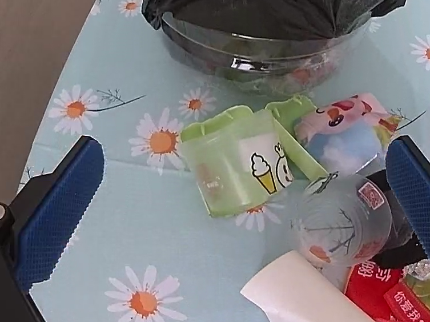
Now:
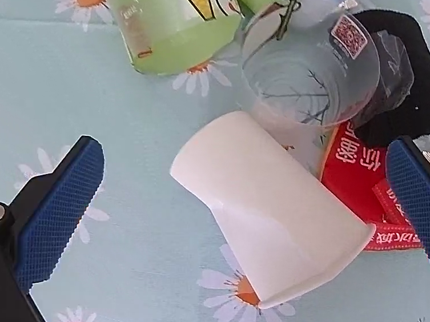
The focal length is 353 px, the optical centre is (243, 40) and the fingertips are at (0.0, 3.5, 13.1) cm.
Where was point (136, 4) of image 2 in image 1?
[218, 180]
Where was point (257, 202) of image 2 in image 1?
[300, 308]
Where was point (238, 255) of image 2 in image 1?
out of view
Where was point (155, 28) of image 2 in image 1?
[229, 192]
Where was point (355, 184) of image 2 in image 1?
[371, 293]
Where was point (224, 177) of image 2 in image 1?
[278, 293]
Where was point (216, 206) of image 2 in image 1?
[271, 311]
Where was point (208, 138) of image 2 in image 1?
[269, 270]
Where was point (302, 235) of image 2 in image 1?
out of view
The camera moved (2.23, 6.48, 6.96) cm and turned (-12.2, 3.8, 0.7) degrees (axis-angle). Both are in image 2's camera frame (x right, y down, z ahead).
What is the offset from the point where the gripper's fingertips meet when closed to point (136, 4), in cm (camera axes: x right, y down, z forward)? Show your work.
Match in image 1: (218, 180)
Lens distortion: too large to triangulate
Depth by eye ≈ 17.5 cm
Right of the camera ≈ -5.5 cm
Down from the camera ≈ -1.9 cm
Offset = (right, down, depth) − fingertips = (-5.5, -1.9, 17.5) − (0.0, 3.5, 13.1) = (-5.5, -5.4, 4.4) cm
Between the fingers? no
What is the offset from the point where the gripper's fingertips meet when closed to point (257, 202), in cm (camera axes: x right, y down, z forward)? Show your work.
Match in image 1: (300, 308)
Lens distortion: too large to triangulate
Depth by eye ≈ 13.6 cm
Right of the camera ≈ 0.6 cm
Down from the camera ≈ 6.7 cm
Offset = (right, down, depth) − fingertips = (0.6, 6.7, 13.6) − (0.0, 3.5, 13.1) = (0.6, 3.2, 0.5) cm
Between the fingers? no
